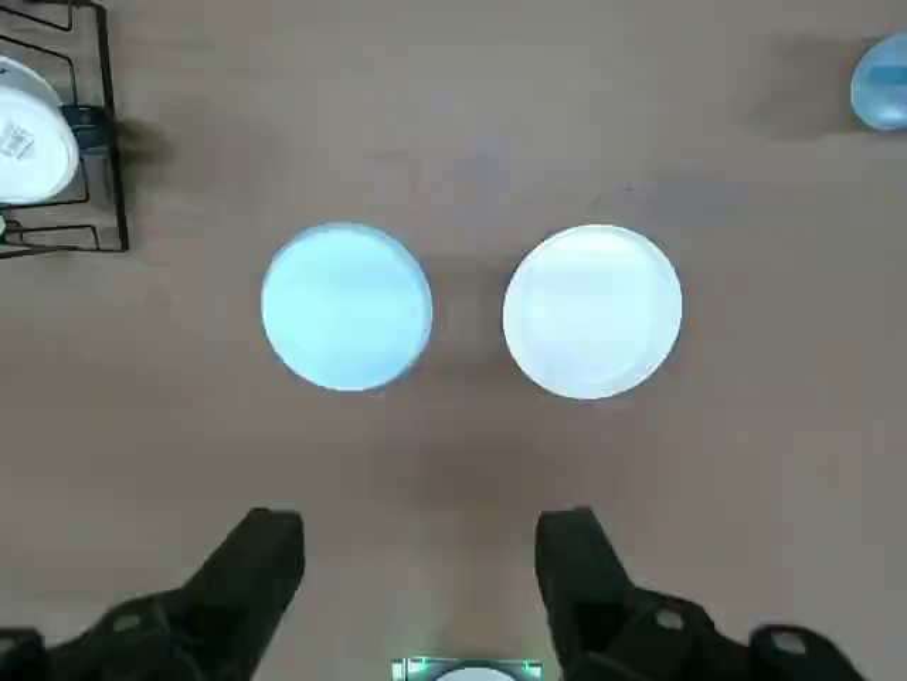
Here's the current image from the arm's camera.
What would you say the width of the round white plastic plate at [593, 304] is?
Approx. 18.5 cm.
